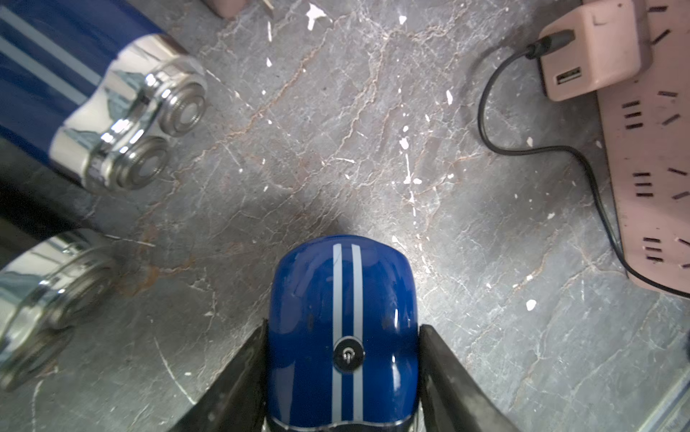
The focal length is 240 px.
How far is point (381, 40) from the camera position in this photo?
0.401 feet

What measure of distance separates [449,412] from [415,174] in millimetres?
95

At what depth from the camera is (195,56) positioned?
10.3cm

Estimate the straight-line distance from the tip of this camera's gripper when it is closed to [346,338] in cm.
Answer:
2.4

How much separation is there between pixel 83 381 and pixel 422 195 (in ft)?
0.563

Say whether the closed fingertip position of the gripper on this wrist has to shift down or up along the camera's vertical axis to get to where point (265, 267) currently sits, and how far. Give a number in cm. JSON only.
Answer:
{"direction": "up", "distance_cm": 2.3}

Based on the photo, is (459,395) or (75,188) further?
(75,188)

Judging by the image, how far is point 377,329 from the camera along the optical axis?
0.076 meters

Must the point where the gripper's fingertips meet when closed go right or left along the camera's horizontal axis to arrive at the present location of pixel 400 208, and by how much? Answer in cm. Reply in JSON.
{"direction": "right", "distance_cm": 3.0}

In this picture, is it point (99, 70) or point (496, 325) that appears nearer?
point (99, 70)

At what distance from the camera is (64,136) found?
2.74 inches

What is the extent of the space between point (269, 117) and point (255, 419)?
4.31 inches

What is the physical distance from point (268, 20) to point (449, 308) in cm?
16.7

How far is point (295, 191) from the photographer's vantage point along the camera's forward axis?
116mm

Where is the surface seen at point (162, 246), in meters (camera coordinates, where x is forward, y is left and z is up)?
(0.104, 0.078, -0.016)

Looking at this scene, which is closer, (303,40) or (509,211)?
(303,40)

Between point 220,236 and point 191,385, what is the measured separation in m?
0.066

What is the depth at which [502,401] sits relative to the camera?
15.3 cm

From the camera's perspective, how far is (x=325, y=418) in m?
0.072

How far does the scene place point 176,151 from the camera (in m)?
0.104

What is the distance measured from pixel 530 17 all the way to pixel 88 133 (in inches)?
8.54

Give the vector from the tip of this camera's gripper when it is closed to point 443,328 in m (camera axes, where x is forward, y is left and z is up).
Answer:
(0.044, -0.058, -0.015)

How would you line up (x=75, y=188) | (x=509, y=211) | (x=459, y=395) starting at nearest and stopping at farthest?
(x=459, y=395) → (x=75, y=188) → (x=509, y=211)

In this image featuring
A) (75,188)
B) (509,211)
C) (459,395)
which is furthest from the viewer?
(509,211)

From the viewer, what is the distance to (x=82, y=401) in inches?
3.97

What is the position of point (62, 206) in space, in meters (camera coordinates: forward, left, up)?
(0.095, 0.112, 0.000)

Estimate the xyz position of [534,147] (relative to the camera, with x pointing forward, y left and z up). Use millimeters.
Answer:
(148, -118, 34)
